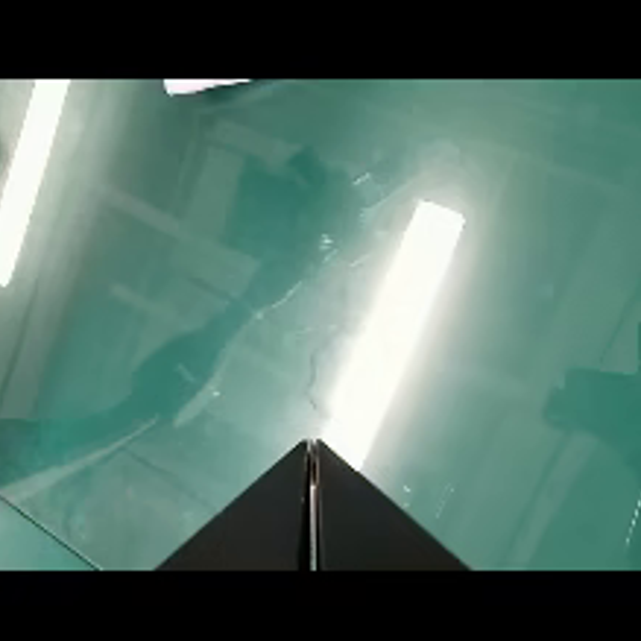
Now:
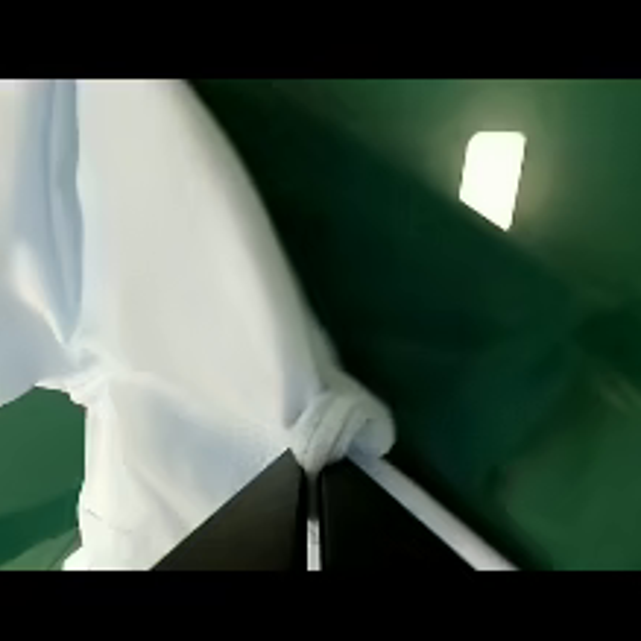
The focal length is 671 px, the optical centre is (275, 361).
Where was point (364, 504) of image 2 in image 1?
on the gripper
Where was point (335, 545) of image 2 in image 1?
on the gripper
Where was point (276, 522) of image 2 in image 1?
on the gripper
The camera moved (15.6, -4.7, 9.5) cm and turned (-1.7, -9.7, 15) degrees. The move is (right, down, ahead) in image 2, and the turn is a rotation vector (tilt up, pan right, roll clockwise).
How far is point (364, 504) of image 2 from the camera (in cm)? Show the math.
Same point in image 1: it moves with the camera, so can't triangulate
Estimated depth ≈ 12.6 cm
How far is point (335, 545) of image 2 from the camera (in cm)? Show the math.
Same point in image 1: it moves with the camera, so can't triangulate
Estimated depth ≈ 11.3 cm
